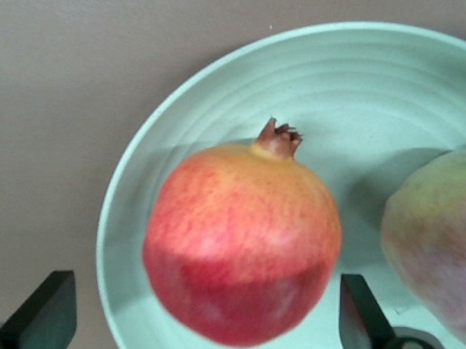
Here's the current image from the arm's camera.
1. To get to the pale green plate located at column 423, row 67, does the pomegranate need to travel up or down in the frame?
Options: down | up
up
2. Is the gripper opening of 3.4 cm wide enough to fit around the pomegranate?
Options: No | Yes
No
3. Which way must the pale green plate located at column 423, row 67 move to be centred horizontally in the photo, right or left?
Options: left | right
left
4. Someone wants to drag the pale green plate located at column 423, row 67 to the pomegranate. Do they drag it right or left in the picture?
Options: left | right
left
